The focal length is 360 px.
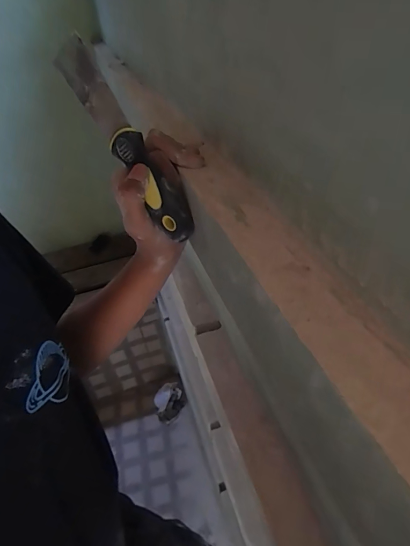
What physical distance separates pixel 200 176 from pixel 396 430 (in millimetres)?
251

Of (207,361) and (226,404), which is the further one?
(207,361)

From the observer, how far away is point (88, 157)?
1.55 metres

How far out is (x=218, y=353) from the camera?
521mm

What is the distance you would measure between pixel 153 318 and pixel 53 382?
1.26 m

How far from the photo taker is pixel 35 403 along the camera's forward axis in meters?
0.26

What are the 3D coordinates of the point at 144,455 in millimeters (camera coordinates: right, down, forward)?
(-254, 762, 1519)

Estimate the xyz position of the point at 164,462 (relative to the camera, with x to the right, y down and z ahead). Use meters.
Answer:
(-0.165, 0.774, 1.486)

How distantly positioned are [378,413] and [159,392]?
1620 mm

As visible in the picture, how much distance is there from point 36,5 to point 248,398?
1.42 m

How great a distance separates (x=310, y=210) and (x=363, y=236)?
0.155 feet

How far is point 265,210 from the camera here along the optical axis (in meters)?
0.27

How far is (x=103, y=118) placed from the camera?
32.9 centimetres

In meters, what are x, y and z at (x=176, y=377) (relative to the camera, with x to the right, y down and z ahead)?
(-0.134, 0.498, 1.737)

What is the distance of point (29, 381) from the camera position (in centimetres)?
25.6

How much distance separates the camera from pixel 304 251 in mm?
221

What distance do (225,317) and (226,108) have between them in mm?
337

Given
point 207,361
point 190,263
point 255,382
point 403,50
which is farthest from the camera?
point 190,263

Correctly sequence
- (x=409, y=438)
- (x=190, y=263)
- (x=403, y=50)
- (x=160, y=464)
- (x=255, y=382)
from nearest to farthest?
(x=409, y=438), (x=403, y=50), (x=255, y=382), (x=190, y=263), (x=160, y=464)

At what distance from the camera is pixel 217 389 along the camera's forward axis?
0.48 m

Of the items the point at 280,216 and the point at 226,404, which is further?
the point at 226,404

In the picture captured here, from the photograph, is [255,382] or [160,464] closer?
[255,382]

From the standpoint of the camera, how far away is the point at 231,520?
1.27 meters
